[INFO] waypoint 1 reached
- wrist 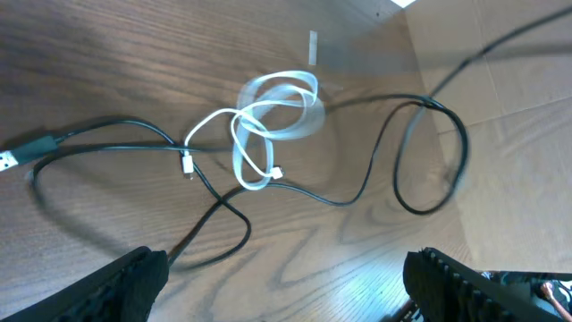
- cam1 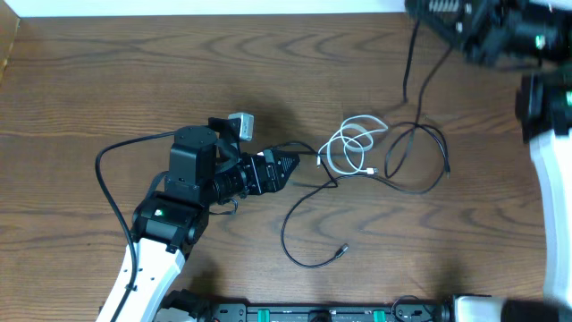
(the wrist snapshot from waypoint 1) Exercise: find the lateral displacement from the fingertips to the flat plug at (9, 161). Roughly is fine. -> 20 cm left
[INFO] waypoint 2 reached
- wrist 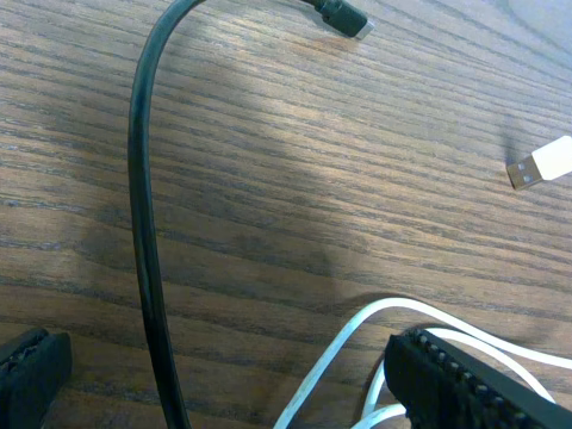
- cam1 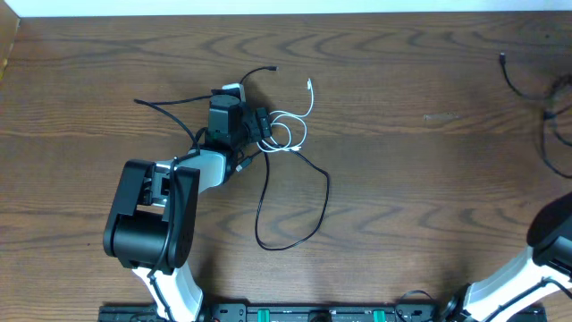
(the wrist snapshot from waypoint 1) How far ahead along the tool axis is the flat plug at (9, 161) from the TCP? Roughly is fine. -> 12 cm
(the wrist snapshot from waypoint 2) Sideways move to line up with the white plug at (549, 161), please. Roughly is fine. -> 14 cm right
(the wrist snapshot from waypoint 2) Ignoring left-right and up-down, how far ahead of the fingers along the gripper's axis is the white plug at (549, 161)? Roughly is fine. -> 10 cm
